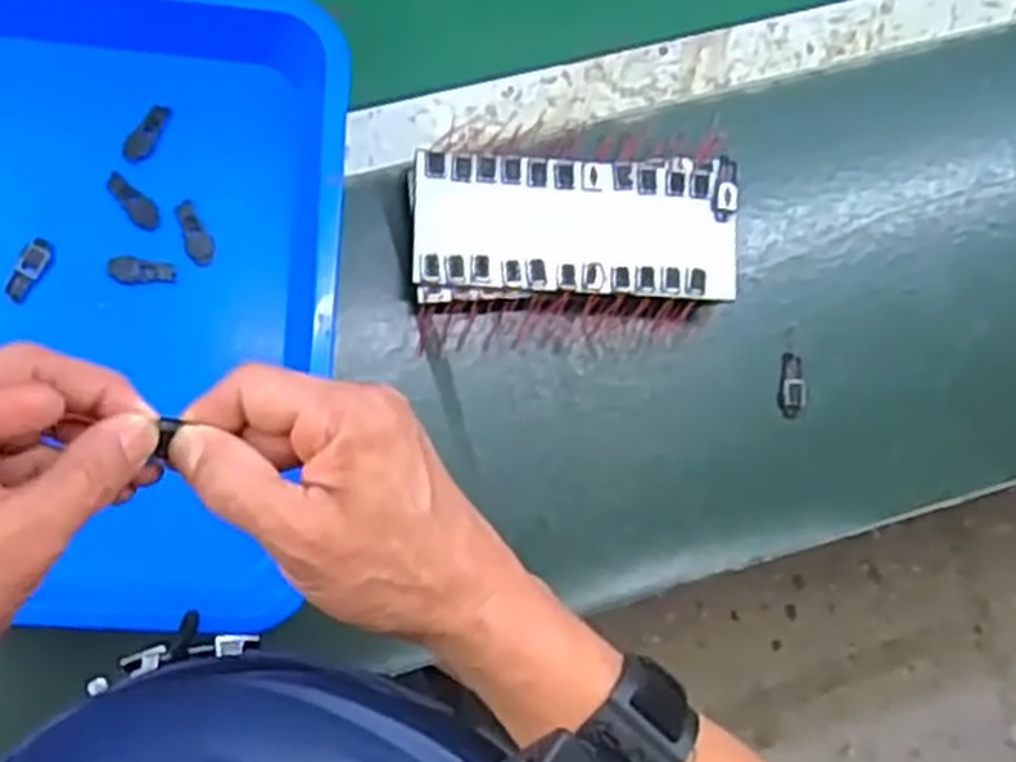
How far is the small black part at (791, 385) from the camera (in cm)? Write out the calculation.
Edges: (791, 352), (791, 419)
True size ~ 4.3 cm
Size in pixels = 419 - 352 = 67 px
Focal length ~ 1040 px
Distance from the camera = focal length * true size / size in pixels = 1040 * 4.3 / 67 = 66.7 cm
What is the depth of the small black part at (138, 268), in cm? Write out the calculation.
Edges: (107, 270), (176, 270)
True size ~ 4.1 cm
Size in pixels = 176 - 107 = 69 px
Distance from the camera = focal length * true size / size in pixels = 1040 * 4.1 / 69 = 61.8 cm
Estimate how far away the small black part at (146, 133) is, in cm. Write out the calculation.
Edges: (164, 106), (129, 161)
True size ~ 3.9 cm
Size in pixels = sqrt((164 - 129)**2 + (161 - 106)**2) = 65 px
Distance from the camera = focal length * true size / size in pixels = 1040 * 3.9 / 65 = 62.4 cm
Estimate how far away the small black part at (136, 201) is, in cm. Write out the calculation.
Edges: (109, 175), (158, 228)
True size ~ 4.2 cm
Size in pixels = sqrt((158 - 109)**2 + (228 - 175)**2) = 72 px
Distance from the camera = focal length * true size / size in pixels = 1040 * 4.2 / 72 = 60.7 cm
